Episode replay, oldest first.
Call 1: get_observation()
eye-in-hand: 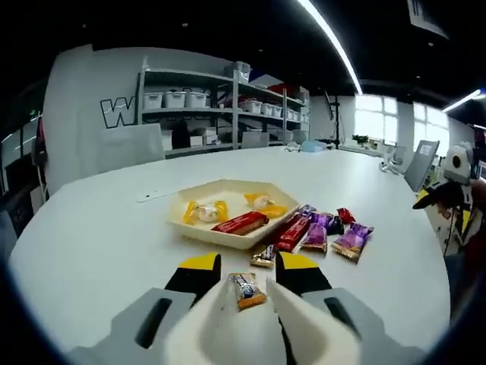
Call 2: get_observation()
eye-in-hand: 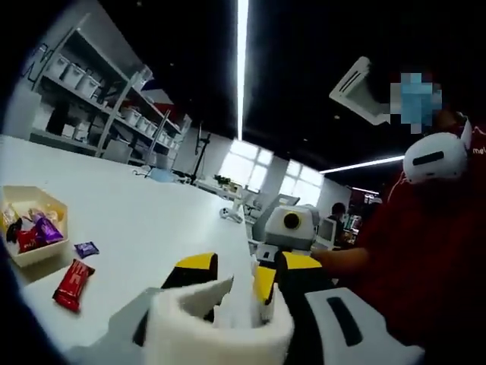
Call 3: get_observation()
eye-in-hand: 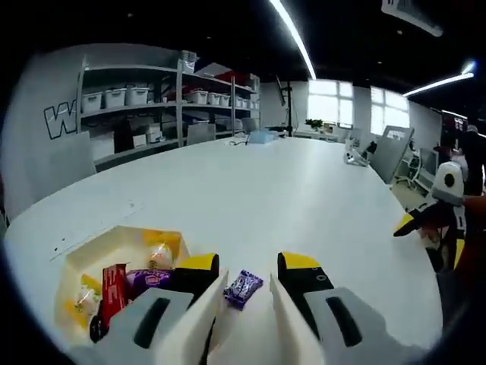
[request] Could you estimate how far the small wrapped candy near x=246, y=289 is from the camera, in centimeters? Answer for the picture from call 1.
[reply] 11.3 centimeters
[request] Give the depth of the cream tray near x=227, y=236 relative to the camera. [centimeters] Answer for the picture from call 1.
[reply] 16.2 centimeters
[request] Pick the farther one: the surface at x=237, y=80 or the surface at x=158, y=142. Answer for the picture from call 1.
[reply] The surface at x=237, y=80
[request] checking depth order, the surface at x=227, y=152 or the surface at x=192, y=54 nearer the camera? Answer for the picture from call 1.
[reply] The surface at x=227, y=152
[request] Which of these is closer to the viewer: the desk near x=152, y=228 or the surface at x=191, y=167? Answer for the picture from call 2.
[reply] The desk near x=152, y=228
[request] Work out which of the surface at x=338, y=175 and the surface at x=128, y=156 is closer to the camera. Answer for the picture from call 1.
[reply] The surface at x=338, y=175
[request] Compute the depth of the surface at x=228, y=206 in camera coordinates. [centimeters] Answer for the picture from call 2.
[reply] 132.9 centimeters
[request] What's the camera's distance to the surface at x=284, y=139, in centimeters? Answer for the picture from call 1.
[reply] 344.4 centimeters
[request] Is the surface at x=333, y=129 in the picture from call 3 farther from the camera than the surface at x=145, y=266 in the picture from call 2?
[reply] Yes
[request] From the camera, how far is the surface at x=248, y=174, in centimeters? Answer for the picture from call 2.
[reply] 575.1 centimeters
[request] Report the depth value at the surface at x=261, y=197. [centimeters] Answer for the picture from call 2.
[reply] 562.3 centimeters
